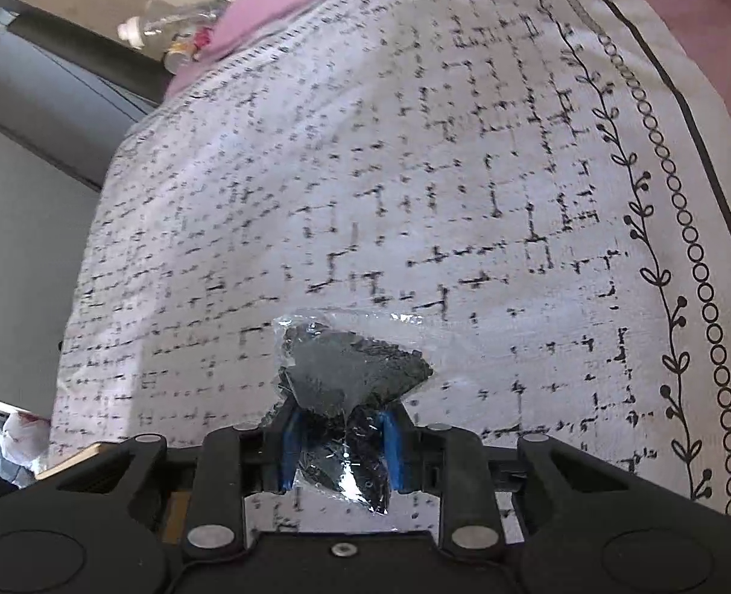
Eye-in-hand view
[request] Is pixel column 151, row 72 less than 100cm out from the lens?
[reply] Yes
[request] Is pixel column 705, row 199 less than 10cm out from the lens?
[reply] No
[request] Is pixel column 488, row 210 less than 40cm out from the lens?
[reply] Yes
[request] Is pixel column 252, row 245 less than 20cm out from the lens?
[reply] No
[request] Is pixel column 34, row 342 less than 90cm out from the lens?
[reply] No
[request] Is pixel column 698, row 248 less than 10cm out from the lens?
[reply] No
